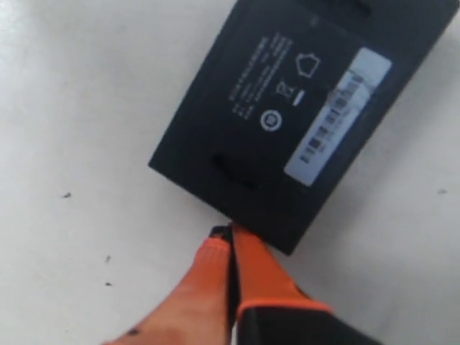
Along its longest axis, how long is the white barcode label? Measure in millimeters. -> 41 mm
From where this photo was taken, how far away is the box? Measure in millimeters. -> 102 mm
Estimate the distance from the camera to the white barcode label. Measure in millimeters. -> 100 mm
